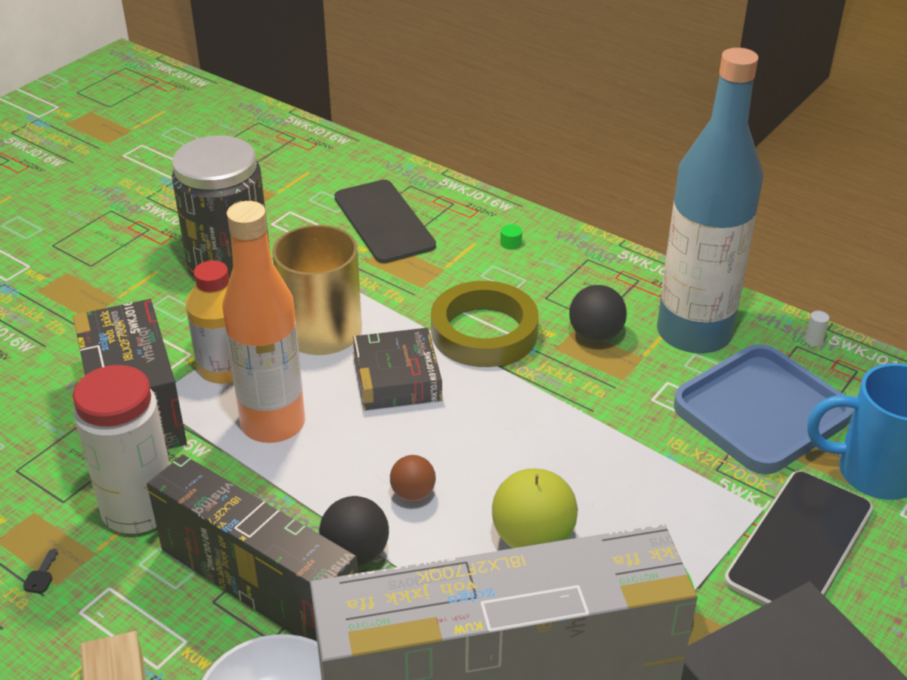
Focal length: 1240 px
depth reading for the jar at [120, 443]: 965 millimeters
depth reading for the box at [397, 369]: 1154 millimeters
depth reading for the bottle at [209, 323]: 1130 millimeters
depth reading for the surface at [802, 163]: 3108 millimeters
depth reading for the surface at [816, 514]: 1046 millimeters
